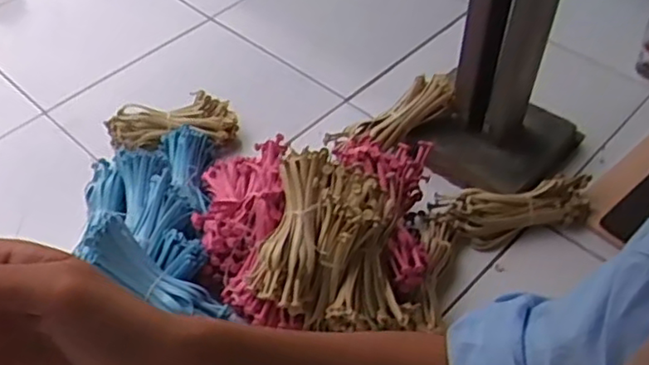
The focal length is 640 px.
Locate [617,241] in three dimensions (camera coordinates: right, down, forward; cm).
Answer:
(42.1, 8.5, 92.5)

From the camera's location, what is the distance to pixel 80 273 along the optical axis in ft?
0.800

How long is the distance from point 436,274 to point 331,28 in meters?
0.728

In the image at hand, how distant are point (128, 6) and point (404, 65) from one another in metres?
0.704

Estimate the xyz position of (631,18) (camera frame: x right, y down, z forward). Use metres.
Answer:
(0.653, -0.348, 1.366)

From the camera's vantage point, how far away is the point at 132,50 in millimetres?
1670

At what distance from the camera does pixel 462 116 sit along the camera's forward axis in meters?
1.004

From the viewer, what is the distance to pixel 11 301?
235 mm

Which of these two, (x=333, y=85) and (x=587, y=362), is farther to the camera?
(x=333, y=85)

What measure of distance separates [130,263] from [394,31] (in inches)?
34.71

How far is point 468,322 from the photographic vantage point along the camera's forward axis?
1.201 feet

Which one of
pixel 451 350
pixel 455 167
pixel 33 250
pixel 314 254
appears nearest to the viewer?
pixel 33 250

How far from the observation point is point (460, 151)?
3.231ft

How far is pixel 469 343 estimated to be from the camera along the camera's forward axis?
0.358 m

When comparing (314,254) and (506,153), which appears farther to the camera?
(506,153)

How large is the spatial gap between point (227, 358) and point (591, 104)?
3.059ft

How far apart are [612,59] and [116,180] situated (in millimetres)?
1085

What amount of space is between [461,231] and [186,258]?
1.265ft

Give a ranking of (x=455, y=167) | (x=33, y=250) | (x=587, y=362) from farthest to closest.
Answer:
(x=455, y=167) > (x=587, y=362) > (x=33, y=250)

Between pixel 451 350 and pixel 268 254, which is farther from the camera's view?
pixel 268 254

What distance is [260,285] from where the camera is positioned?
776 millimetres

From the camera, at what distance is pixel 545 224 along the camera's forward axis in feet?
3.011

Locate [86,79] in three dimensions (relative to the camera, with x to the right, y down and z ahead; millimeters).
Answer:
(-635, -276, 1718)
